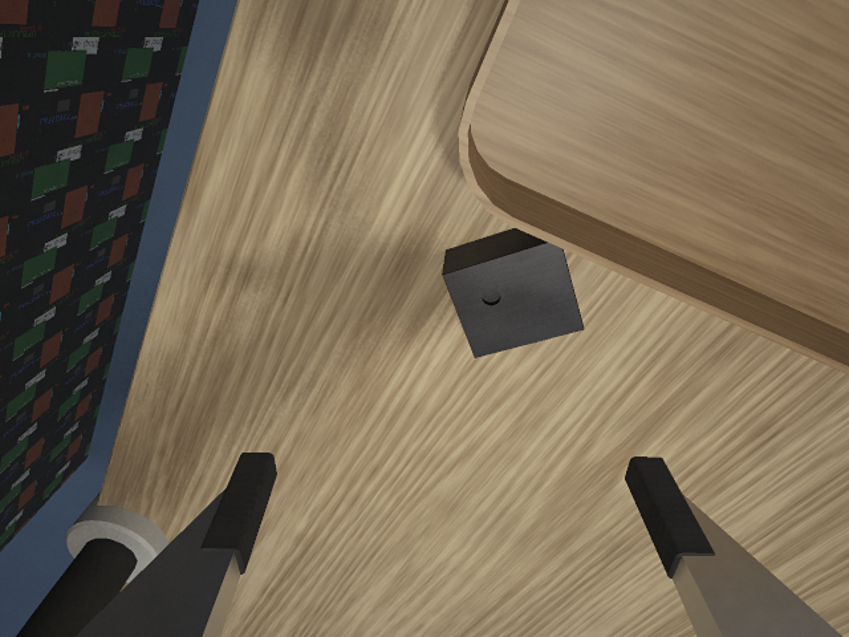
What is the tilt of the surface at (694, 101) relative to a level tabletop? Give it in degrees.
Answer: 0°
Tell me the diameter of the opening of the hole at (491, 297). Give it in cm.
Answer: 1.1 centimeters
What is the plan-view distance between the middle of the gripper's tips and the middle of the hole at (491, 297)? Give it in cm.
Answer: 2.3 centimeters
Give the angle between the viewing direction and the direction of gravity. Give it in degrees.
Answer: 30°
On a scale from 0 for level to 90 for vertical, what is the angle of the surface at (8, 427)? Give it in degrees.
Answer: 90°
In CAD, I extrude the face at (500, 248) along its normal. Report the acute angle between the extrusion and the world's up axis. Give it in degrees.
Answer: 89°
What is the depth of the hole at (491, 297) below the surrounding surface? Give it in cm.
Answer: 0.4 centimeters
